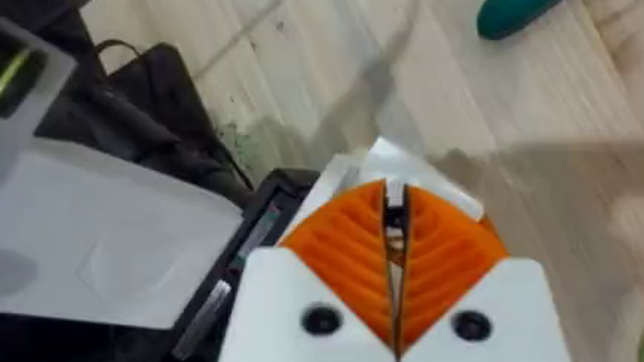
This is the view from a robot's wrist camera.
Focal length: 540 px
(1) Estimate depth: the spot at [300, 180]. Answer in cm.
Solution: 22.1 cm
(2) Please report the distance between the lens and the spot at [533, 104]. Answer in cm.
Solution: 36.1 cm
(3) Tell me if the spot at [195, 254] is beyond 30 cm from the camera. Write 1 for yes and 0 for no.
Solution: 0
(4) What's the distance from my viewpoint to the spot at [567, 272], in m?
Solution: 0.358 m
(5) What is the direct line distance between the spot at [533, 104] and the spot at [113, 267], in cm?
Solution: 28.5 cm
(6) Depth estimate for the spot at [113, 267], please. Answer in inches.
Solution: 7.6 in
